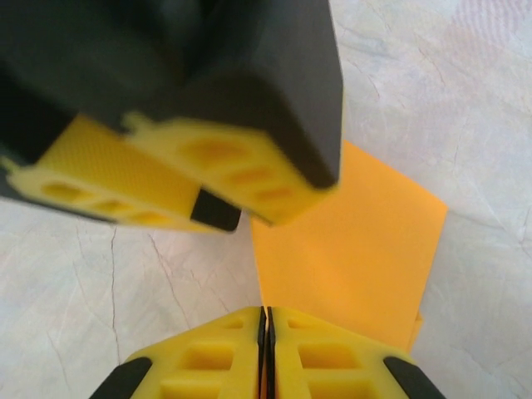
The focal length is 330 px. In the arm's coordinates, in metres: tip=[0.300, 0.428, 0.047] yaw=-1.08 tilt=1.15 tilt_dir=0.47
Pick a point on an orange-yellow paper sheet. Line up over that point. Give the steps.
Orange-yellow paper sheet: pixel (350, 263)
Spot straight below the gripper: (267, 323)
Error right in the image ≈ 0.038 m
Error up in the image ≈ 0.037 m
Image right, in the arm's axes = (cos(yaw), sin(yaw)) = (cos(-1.08), sin(-1.08)) = (0.471, -0.882)
Image up, in the arm's axes = (-sin(yaw), cos(yaw)) = (0.882, 0.471)
Move = error right × image right + error up × image up = 0.038 × (0.471, -0.882) + 0.037 × (0.882, 0.471) = (0.051, -0.016) m
Goal = tip + move = (0.300, 0.428) + (0.051, -0.016) = (0.351, 0.412) m
Length of the move = √(0.051² + (-0.016)²) = 0.053 m
Lined up before the move (within 0.02 m)? 0.053 ≥ 0.02, so no
